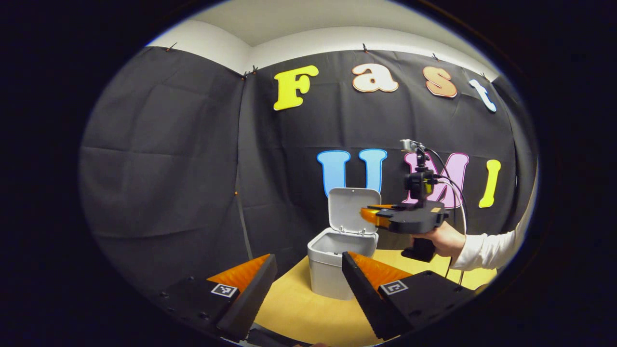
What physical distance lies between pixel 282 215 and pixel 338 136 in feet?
2.026

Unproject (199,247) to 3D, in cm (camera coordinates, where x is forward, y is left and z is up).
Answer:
(57.8, 56.7, -41.4)

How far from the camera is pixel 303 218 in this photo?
0.906m

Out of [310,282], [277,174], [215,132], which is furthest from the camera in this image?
[277,174]

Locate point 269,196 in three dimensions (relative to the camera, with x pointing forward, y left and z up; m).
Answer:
(0.888, 0.233, -0.126)

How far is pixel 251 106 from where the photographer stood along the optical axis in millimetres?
811

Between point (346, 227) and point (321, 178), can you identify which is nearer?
point (346, 227)

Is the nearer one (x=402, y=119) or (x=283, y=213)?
(x=402, y=119)

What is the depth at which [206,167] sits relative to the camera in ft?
2.142

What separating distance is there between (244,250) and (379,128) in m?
1.102

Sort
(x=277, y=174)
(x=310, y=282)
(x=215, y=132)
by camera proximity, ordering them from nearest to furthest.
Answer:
(x=310, y=282) → (x=215, y=132) → (x=277, y=174)

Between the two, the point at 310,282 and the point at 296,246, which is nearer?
the point at 310,282

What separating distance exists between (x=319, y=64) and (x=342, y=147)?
1.964 feet

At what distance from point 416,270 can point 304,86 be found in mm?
1266

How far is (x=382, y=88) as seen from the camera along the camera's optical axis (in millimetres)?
584

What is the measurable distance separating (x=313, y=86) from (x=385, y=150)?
1.792ft

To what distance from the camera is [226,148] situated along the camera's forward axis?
752 millimetres

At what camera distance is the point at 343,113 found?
68.4 centimetres

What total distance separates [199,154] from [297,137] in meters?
0.522

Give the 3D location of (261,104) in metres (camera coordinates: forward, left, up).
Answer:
(0.824, 0.290, 0.514)

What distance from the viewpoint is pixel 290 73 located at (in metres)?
0.740

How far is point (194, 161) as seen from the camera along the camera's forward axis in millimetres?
595

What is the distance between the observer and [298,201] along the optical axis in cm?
89.3
